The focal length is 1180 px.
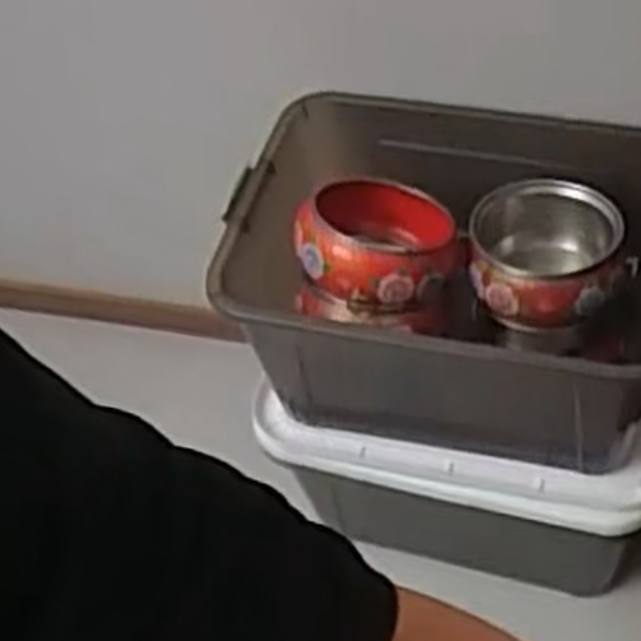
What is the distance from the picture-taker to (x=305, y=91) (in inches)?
55.97

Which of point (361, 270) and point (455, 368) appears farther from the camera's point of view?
point (455, 368)

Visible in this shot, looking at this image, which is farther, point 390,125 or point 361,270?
point 390,125

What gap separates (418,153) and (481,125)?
0.08m

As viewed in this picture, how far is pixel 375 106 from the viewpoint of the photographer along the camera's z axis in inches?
55.94

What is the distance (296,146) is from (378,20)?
0.24 metres

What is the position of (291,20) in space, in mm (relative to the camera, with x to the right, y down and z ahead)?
(-31, -333, 1309)

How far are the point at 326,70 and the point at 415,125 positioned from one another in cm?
12.9

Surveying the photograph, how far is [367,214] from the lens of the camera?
4.511 ft

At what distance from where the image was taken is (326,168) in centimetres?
144.5

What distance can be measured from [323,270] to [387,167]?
0.764 feet

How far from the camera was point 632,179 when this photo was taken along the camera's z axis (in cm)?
134.1

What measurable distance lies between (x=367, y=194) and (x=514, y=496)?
39.7 centimetres

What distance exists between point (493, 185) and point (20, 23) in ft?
1.96

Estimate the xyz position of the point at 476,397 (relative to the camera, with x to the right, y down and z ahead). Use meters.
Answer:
(0.190, 0.094, 1.426)

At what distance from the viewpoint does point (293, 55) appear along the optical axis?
1371 millimetres

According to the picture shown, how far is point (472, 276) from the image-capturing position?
4.265ft

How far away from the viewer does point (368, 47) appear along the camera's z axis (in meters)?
1.31

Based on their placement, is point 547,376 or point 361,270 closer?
point 361,270

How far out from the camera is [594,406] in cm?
139.2

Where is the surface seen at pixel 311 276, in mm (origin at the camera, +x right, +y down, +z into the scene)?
(-9, -49, 1304)
